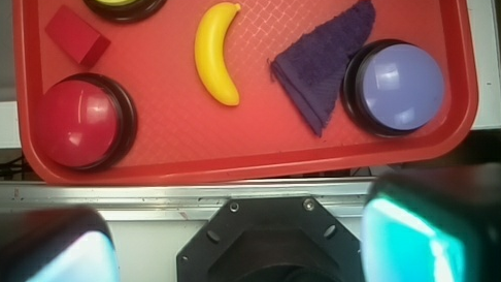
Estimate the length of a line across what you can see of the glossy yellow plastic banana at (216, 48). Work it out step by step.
True size ≈ 8.0 cm
Endpoints: (216, 100), (217, 4)
Size in pixels = sqrt((217 - 216)^2 + (100 - 4)^2) = 96 px
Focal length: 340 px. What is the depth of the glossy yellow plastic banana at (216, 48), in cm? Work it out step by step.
Distance from the camera = focal length * true size / size in pixels = 340 * 8.0 / 96 = 28.3 cm
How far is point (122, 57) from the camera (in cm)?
29.4
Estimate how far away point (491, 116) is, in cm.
30.6
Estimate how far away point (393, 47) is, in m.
0.276
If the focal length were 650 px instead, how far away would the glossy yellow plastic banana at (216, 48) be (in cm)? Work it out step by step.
Distance from the camera = focal length * true size / size in pixels = 650 * 8.0 / 96 = 54.2 cm
